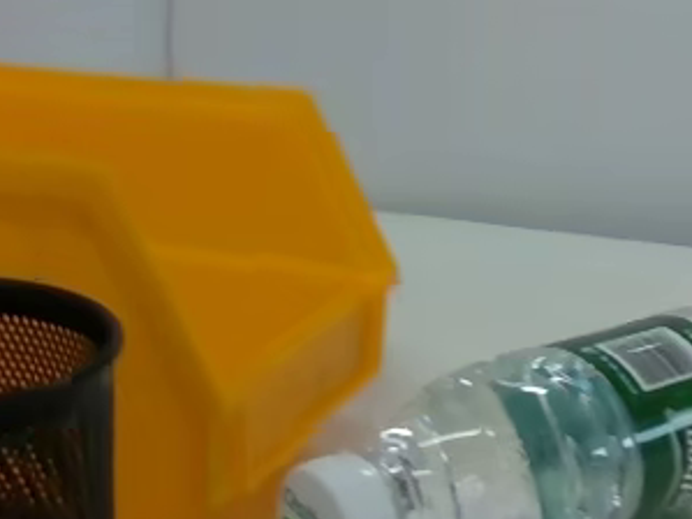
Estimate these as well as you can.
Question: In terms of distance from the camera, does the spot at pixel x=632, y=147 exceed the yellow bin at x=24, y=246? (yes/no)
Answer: Yes

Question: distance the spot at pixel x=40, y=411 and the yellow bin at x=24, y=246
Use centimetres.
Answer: 12.8

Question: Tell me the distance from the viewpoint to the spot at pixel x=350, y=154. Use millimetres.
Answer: 846

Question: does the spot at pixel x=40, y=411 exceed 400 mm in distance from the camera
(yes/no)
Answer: No

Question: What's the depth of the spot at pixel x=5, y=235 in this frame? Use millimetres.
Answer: 382

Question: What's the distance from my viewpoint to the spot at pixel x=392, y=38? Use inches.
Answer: 32.2

